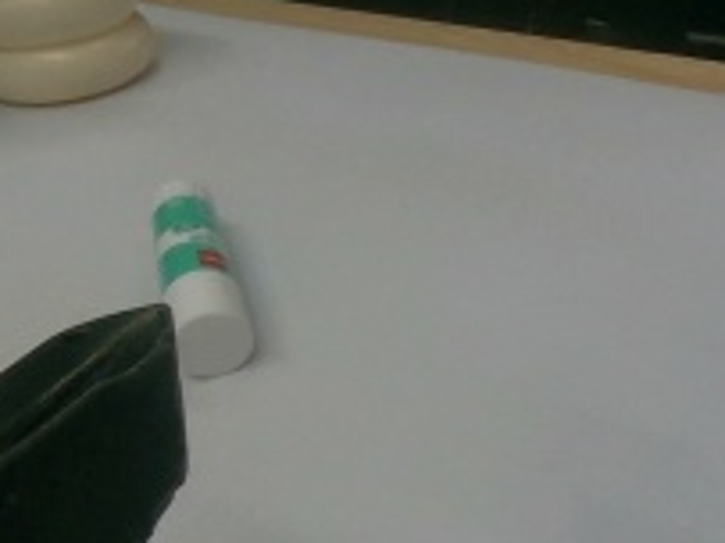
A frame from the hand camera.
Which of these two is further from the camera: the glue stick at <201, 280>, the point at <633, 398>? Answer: The glue stick at <201, 280>.
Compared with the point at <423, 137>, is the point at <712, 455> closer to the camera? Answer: yes
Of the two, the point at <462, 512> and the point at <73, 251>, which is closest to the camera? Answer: the point at <462, 512>
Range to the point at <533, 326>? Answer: Depth: 10.1 inches.
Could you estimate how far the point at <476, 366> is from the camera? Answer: Approximately 9.7 inches.
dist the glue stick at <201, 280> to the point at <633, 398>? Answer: Close to 5.6 inches.
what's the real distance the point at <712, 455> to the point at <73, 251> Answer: approx 10.1 inches
